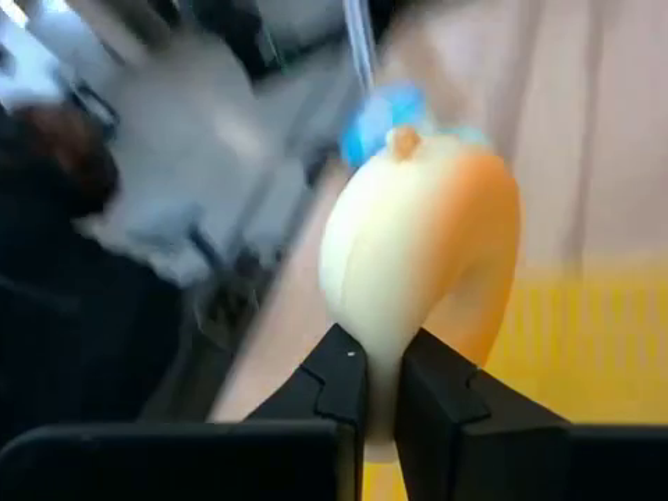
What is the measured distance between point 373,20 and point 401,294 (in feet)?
1.75

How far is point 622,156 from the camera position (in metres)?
0.25

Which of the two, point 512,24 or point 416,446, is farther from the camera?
point 512,24

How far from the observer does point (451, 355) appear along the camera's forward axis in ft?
0.26

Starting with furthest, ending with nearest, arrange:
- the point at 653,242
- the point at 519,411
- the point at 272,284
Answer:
the point at 272,284 → the point at 653,242 → the point at 519,411

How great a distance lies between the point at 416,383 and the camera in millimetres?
74

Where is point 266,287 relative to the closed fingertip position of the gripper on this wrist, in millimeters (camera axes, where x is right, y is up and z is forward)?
(-67, -12, 276)

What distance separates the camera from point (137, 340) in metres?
0.50

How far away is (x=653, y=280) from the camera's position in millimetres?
204

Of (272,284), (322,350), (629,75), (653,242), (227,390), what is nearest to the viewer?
(322,350)

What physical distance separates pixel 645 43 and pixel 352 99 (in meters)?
0.29

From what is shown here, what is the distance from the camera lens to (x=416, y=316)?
8.8 cm

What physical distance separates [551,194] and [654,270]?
7.7 cm

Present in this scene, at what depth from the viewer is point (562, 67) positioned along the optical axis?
0.33 m

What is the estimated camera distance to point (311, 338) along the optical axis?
12.49 inches

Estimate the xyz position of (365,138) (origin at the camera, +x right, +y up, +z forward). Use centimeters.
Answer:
(2.6, 9.5, 38.3)

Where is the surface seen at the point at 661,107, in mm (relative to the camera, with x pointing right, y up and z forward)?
(187, 82, 259)

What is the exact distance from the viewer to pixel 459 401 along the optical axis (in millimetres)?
64

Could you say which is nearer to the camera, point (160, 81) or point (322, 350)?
point (322, 350)

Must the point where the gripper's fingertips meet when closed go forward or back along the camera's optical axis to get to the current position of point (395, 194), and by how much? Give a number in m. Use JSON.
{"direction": "back", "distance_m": 0.018}

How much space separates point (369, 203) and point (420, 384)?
0.123ft

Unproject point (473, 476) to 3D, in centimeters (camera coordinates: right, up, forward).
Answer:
(1.7, -2.7, 5.3)

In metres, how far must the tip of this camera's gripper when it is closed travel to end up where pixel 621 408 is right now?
0.13

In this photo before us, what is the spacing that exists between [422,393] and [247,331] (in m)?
0.29

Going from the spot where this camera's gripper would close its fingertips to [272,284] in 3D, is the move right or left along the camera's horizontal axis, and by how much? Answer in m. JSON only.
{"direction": "left", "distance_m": 0.063}

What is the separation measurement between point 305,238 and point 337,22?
1.441 ft

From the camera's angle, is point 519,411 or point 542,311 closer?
point 519,411
